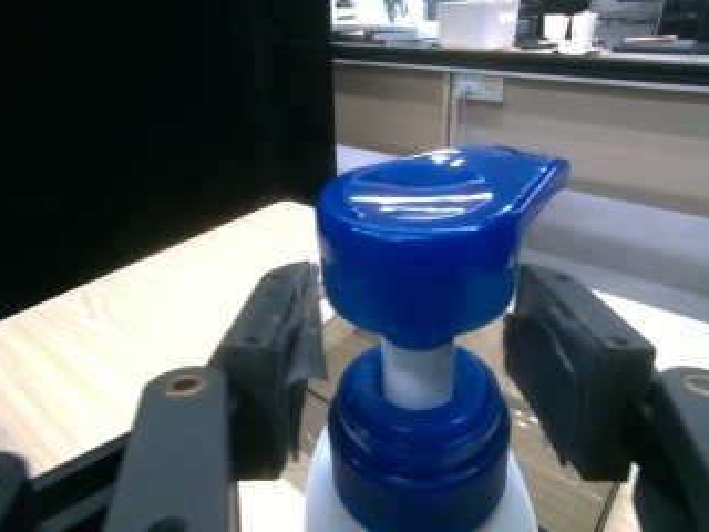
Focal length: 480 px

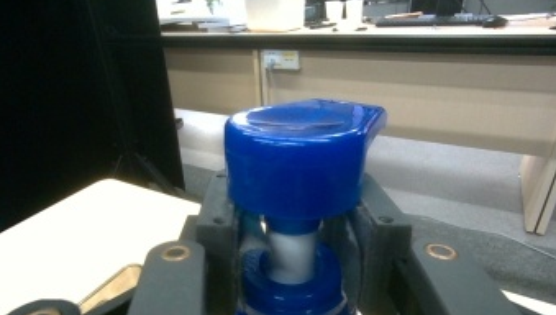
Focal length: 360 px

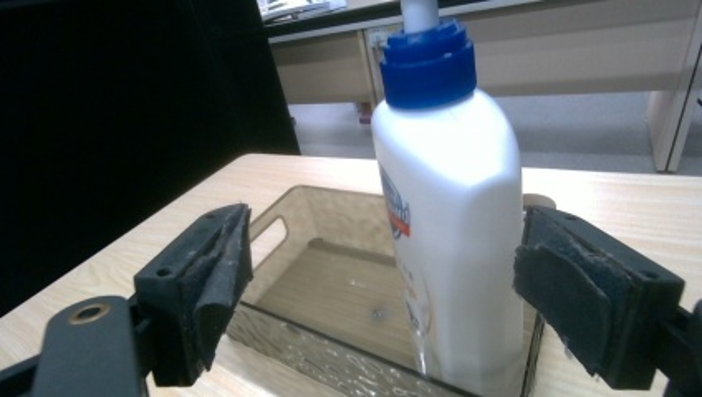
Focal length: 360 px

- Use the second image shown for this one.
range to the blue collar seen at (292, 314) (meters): 0.08
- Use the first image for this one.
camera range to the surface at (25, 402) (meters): 0.42
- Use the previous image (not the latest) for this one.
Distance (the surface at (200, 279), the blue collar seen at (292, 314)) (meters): 0.03
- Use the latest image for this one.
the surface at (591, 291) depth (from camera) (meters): 0.07
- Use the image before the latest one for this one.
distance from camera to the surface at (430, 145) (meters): 2.19
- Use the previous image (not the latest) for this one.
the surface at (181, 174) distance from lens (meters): 1.63
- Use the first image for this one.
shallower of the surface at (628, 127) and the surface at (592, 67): surface at (592, 67)
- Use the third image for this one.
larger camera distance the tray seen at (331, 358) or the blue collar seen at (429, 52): tray
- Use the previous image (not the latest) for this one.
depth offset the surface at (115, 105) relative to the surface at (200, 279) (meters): 1.34
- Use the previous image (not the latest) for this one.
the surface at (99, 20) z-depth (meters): 1.28
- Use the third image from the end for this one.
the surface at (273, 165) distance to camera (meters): 1.64
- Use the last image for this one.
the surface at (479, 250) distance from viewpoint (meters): 0.13
